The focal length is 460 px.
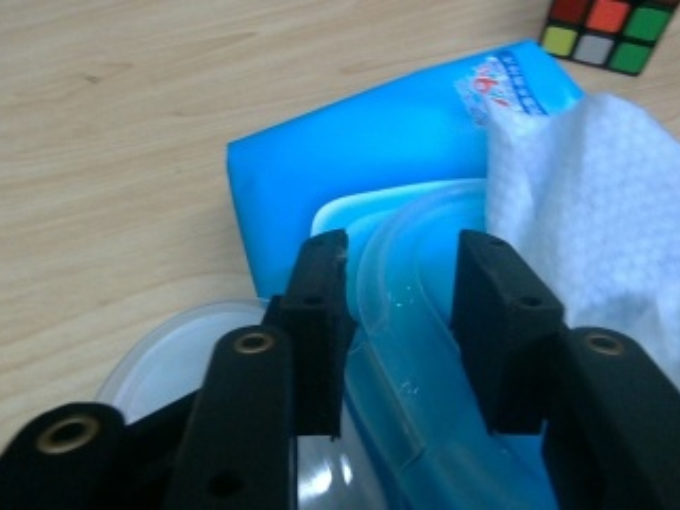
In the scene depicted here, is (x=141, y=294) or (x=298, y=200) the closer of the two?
(x=298, y=200)

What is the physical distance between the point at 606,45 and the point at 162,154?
231 mm

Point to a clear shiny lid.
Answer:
(409, 319)

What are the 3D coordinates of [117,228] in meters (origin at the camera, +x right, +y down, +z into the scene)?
(-0.096, -0.012, 0.204)

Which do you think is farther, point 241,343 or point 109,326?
point 109,326

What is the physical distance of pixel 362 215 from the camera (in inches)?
5.92

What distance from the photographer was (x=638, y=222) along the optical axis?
0.440ft

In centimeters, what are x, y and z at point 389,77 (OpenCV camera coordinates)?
(2.7, -9.5, 24.6)

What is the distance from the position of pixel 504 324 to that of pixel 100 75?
268 millimetres

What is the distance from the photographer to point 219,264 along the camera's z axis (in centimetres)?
19.1

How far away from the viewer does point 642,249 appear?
0.413 ft

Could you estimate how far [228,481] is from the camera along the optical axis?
4.9 centimetres

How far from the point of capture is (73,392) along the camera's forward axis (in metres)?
0.17

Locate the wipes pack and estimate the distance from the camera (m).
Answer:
(377, 160), 0.159 m

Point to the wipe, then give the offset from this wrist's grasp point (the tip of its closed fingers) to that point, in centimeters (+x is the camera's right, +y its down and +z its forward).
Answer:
(632,245), offset (6.8, -1.0, 1.4)

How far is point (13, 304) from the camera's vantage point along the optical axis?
0.616 feet

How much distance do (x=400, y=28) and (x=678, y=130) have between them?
0.16m

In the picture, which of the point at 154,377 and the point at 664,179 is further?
the point at 154,377

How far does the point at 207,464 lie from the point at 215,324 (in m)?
0.13

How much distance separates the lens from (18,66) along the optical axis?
268 mm
